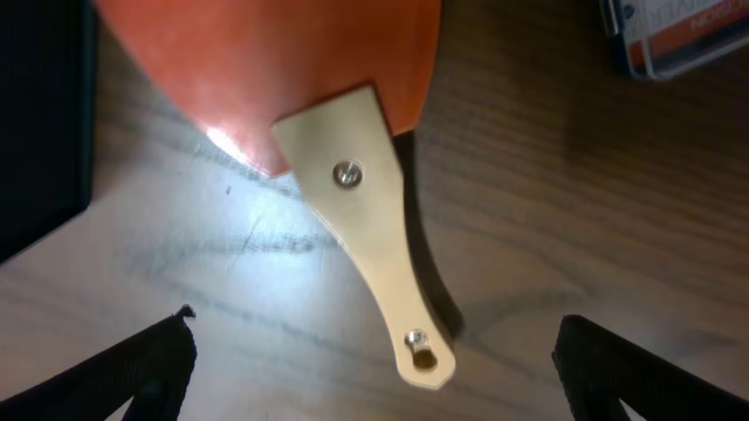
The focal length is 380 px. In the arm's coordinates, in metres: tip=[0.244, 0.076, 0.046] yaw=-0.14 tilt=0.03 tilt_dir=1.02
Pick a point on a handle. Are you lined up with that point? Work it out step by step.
Handle: at (334, 136)
Going straight down, the gripper lands at: (369, 256)
Offset right in the picture ~ -0.011 m
Offset up in the picture ~ 0.044 m
Picture right, in the arm's axes = (cos(yaw), sin(yaw)) = (cos(-0.14), sin(-0.14)) = (0.990, -0.140)
Picture up, in the arm's axes = (-sin(yaw), cos(yaw)) = (0.140, 0.990)
Move = offset right * picture right + offset up * picture up = -0.011 * (0.990, -0.140) + 0.044 * (0.140, 0.990) = (-0.005, 0.045) m
New position = tip + move = (0.244, 0.076) + (-0.005, 0.045) = (0.239, 0.121) m
Distance to move = sqrt((-0.005)**2 + 0.045**2) = 0.045 m
Lined up (within 0.02 m)? 0.045 >= 0.02, so no
